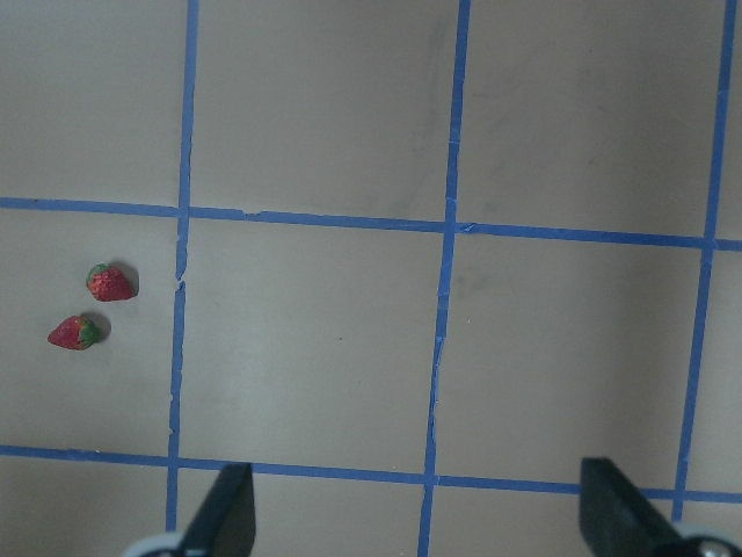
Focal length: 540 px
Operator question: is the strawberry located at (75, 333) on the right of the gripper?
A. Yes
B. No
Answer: B. No
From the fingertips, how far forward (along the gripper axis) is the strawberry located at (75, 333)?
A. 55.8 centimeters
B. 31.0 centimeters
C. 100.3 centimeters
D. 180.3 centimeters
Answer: B. 31.0 centimeters
